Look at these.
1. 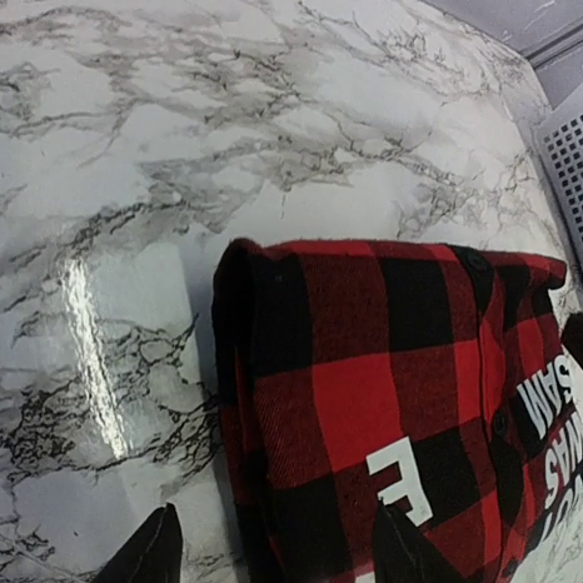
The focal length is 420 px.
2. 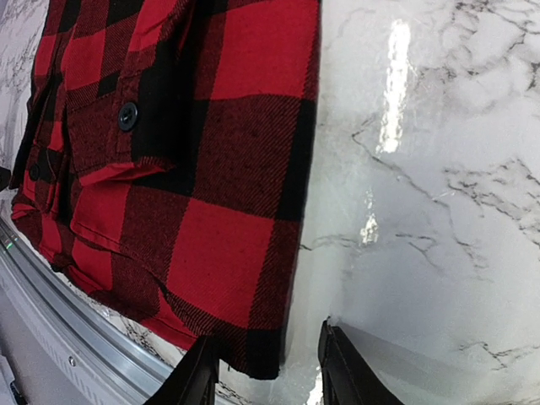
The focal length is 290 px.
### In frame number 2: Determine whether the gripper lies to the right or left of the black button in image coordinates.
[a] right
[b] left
[a] right

